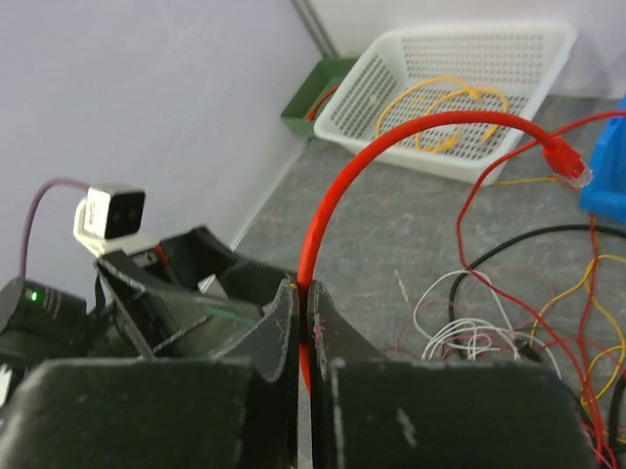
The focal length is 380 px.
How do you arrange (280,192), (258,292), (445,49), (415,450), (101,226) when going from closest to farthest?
(415,450) < (101,226) < (258,292) < (445,49) < (280,192)

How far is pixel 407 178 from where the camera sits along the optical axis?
665 millimetres

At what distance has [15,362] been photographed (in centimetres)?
29.0

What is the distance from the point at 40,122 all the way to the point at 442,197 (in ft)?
2.081

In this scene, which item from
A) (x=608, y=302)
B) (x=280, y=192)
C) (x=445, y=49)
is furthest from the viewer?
(x=280, y=192)

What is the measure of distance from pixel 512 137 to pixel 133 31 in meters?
0.602

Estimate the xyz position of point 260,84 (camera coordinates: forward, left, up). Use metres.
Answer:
(0.812, 0.108, 0.322)

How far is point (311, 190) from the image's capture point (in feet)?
2.536

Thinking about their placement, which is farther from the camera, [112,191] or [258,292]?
[258,292]

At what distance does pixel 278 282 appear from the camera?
13.87 inches

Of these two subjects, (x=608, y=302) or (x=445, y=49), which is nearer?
(x=608, y=302)

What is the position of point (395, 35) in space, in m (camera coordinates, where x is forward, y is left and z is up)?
(0.715, -0.159, 0.376)

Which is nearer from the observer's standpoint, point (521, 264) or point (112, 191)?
point (112, 191)

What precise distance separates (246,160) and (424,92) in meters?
0.397

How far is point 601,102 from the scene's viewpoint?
559mm

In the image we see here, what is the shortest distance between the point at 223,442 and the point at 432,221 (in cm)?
60.3

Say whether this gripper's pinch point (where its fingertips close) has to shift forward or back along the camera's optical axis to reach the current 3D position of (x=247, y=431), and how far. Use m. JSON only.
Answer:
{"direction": "back", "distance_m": 0.114}

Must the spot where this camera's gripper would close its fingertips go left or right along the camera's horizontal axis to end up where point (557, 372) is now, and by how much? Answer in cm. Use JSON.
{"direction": "right", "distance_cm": 27.6}

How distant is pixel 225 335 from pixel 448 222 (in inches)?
16.86

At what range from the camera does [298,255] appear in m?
0.705

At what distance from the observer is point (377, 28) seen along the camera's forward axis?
75.2cm

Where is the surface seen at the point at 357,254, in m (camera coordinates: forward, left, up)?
(0.641, -0.077, -0.032)

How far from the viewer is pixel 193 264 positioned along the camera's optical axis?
0.355m

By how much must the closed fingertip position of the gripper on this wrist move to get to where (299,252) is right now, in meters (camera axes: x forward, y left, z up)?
(0.559, 0.019, -0.011)

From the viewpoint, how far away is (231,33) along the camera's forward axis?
73.2 cm

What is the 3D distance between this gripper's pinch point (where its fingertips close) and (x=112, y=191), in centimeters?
22.2

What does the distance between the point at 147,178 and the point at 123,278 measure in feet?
1.665
